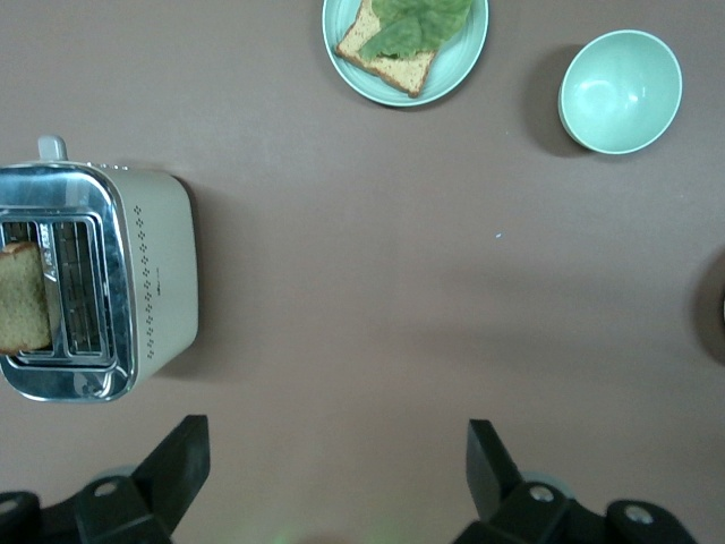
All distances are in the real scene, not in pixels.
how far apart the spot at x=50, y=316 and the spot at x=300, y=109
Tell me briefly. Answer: Looks like 37.4 cm.
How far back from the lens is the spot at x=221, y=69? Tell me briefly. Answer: The spot at x=221, y=69 sits about 56.4 cm away.
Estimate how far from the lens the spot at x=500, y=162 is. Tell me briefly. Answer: Its depth is about 56.8 cm.
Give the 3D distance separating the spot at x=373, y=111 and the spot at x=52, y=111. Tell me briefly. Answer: Best guess: 42.9 cm.
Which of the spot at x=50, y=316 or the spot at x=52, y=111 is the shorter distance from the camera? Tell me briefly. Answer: The spot at x=50, y=316 is nearer.
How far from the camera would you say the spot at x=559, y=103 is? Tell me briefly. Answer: 51.8 cm.
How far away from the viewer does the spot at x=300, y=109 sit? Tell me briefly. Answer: The spot at x=300, y=109 sits about 56.8 cm away.
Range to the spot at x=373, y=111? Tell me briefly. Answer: Somewhere near 56.5 cm.
